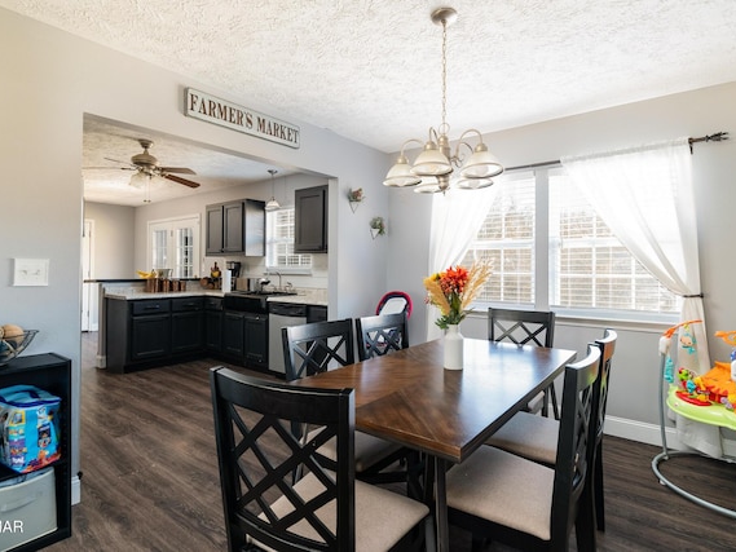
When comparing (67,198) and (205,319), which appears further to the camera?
(205,319)

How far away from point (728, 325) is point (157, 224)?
8452 mm

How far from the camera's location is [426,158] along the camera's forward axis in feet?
5.77

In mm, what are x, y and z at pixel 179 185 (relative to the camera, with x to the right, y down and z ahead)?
(-2940, -1415, 6050)

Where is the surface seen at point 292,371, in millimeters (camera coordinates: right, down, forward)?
(-370, 477, 1909)

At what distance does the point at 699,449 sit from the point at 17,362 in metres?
4.10

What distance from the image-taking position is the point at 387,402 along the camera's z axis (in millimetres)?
1442

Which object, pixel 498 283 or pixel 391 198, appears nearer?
pixel 498 283

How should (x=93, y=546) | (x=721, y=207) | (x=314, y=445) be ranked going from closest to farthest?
(x=314, y=445), (x=93, y=546), (x=721, y=207)

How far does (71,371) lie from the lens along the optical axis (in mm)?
2043

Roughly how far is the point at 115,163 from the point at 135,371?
2.64m

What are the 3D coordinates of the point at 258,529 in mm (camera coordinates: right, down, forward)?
(-306, 710, 1077)

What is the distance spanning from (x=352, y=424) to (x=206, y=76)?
2.64 metres

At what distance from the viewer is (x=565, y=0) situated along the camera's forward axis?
1816 millimetres

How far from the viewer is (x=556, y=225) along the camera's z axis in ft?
10.8

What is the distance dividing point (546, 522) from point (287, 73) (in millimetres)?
2770

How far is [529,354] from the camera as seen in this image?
7.28 feet

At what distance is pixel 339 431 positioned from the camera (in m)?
0.89

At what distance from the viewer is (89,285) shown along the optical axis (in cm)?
769

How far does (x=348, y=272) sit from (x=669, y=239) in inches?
105

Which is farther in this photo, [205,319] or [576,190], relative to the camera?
[205,319]

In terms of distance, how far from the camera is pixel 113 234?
799 centimetres

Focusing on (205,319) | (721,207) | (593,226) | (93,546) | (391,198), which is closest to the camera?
(93,546)
